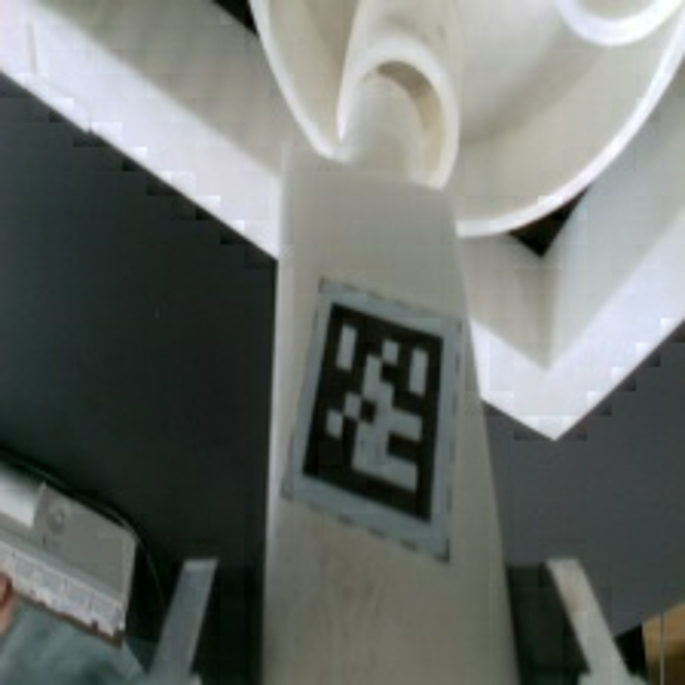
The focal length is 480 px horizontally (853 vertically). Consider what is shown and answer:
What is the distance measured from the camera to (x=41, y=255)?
0.23 m

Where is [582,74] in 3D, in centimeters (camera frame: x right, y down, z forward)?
(6.6, -4.1, 13.6)

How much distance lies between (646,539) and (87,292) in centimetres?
29.9

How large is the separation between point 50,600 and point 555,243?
40.3 cm

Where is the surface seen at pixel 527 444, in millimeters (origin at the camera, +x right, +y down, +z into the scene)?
(88, 30, 237)

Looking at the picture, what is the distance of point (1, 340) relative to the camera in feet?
0.91

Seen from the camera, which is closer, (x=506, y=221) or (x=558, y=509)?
(x=506, y=221)

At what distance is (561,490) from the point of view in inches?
9.85

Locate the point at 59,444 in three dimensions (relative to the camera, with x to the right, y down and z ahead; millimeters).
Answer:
(-196, 41, 330)

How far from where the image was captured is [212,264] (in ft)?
0.70

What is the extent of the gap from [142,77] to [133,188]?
0.07 m

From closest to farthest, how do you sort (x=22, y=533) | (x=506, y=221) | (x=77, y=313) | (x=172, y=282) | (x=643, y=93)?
(x=643, y=93) → (x=506, y=221) → (x=172, y=282) → (x=77, y=313) → (x=22, y=533)

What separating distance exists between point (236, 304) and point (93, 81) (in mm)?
96

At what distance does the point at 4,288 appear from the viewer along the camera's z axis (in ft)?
0.83

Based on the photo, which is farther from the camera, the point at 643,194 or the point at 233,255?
the point at 233,255

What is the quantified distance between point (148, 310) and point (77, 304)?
40mm

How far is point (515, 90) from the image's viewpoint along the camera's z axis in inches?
5.78

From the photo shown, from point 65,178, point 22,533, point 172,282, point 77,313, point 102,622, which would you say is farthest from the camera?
point 102,622

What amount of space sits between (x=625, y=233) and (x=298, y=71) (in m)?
0.10

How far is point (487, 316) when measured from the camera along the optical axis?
162 mm

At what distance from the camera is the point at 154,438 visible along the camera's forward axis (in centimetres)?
30.2

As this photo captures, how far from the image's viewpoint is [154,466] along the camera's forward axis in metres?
0.32

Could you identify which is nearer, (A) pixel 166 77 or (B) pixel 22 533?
(A) pixel 166 77
